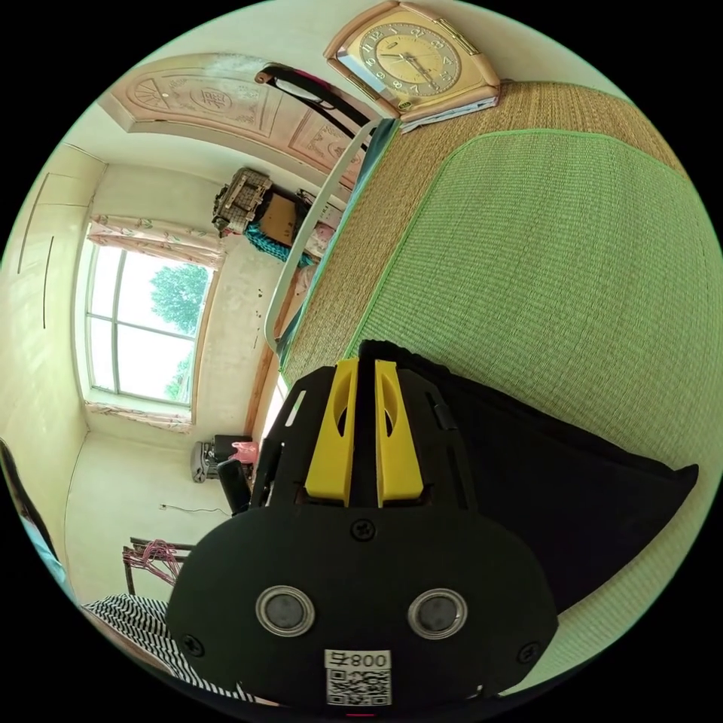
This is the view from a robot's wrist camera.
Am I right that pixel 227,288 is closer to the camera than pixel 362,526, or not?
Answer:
no
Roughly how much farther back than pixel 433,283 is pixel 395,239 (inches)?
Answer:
2.4 inches
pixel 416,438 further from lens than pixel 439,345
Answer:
no
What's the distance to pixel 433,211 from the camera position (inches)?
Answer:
9.0 inches
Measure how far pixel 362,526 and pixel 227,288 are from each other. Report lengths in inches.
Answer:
91.7 inches
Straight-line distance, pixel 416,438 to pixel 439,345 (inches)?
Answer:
5.8 inches
